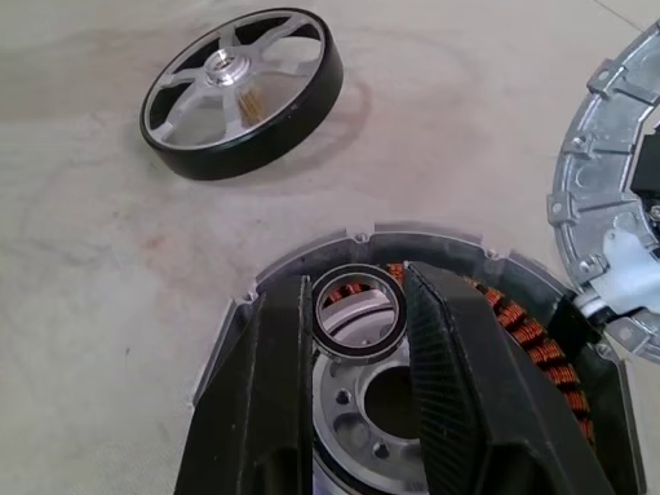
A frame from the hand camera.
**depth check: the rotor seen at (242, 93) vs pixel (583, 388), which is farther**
The rotor seen at (242, 93)

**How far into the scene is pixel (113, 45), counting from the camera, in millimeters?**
282 millimeters

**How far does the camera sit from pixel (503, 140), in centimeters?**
20.1 centimeters

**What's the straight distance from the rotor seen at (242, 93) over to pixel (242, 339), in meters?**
0.139 meters

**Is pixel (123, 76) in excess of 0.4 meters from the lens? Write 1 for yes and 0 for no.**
0

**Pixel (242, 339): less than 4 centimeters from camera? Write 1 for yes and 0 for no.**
0

